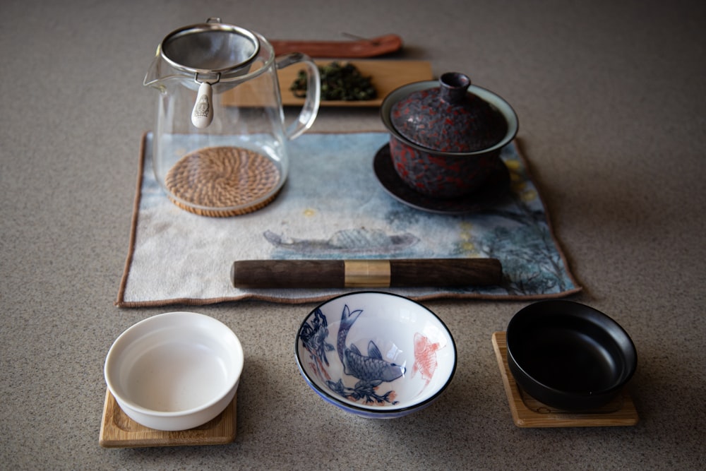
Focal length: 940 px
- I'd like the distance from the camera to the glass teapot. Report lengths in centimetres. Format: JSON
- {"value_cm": 61.1}
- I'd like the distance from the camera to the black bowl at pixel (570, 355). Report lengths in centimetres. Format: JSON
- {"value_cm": 49.8}
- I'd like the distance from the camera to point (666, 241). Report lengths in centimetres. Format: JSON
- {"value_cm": 60.4}
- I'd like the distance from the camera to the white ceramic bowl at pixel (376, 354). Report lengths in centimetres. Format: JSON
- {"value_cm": 49.5}
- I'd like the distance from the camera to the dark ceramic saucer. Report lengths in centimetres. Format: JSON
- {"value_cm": 59.7}
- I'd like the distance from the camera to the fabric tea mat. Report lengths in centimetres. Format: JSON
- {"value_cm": 59.3}
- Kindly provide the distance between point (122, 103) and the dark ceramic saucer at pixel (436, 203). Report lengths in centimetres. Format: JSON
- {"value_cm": 26.3}
